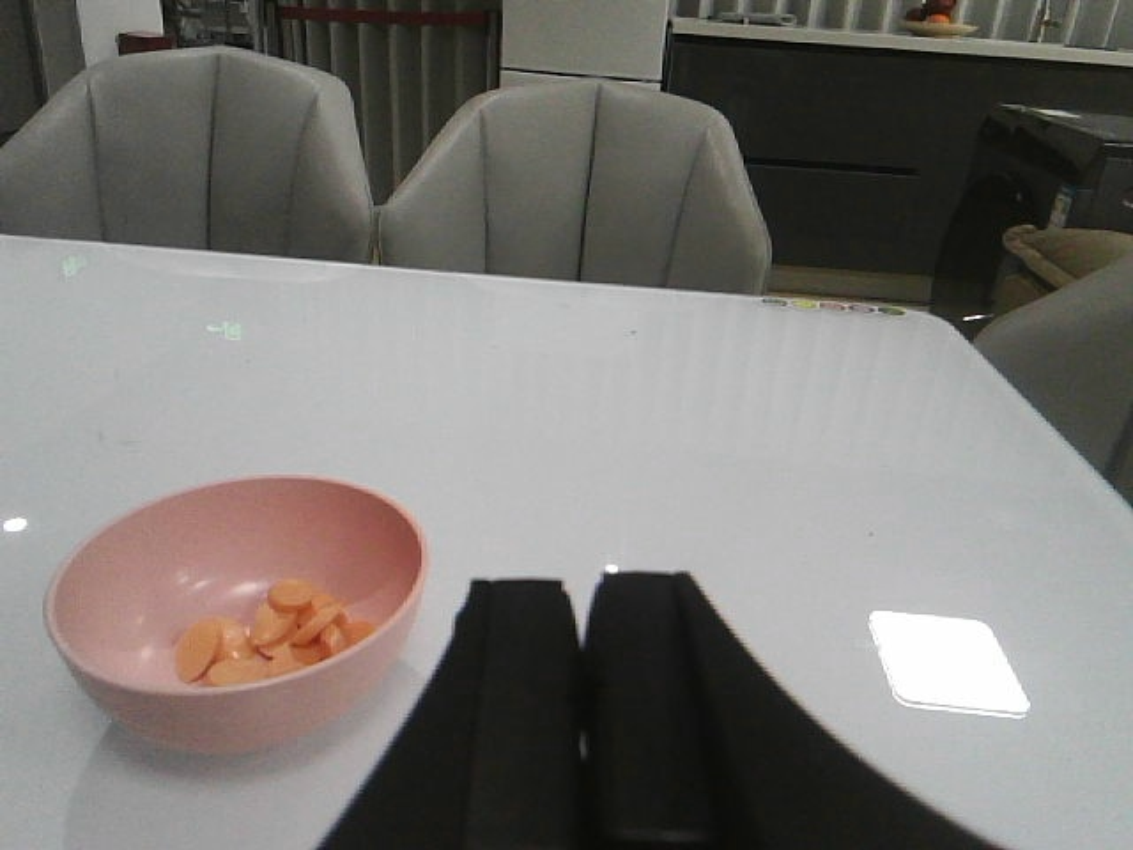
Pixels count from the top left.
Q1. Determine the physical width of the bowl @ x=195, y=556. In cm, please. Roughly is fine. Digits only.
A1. 13

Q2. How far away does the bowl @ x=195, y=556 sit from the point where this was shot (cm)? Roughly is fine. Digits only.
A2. 38

